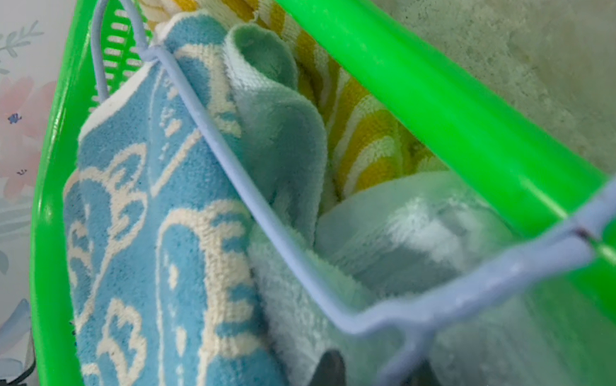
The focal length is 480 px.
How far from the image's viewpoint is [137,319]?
167 millimetres

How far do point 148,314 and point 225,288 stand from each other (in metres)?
0.06

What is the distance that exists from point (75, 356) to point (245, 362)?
230 millimetres

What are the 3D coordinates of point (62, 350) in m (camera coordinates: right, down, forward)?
(-0.132, 0.077, 0.305)

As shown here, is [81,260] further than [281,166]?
Yes

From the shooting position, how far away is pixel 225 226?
123 millimetres

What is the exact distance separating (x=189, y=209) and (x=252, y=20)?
0.291 ft

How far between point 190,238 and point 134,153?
75mm

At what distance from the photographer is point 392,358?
88 mm

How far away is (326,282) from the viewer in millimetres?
102

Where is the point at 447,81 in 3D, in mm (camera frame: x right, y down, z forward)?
(25, -19, 82)

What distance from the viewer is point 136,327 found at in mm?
166

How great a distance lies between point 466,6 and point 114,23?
0.19 meters

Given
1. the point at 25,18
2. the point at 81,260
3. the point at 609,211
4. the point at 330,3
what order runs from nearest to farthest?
the point at 609,211 < the point at 330,3 < the point at 81,260 < the point at 25,18

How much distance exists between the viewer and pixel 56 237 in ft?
1.07

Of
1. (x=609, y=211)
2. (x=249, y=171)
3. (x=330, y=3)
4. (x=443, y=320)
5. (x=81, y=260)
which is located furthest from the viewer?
(x=81, y=260)

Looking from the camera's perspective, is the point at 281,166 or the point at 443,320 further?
the point at 281,166

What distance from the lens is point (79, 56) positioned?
273 mm

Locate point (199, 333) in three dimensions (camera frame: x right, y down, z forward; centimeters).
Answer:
(-2.3, 2.8, 11.7)

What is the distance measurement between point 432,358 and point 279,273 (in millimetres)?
40

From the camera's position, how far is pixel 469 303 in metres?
0.08

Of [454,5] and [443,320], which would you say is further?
[454,5]

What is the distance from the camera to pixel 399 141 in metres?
0.15
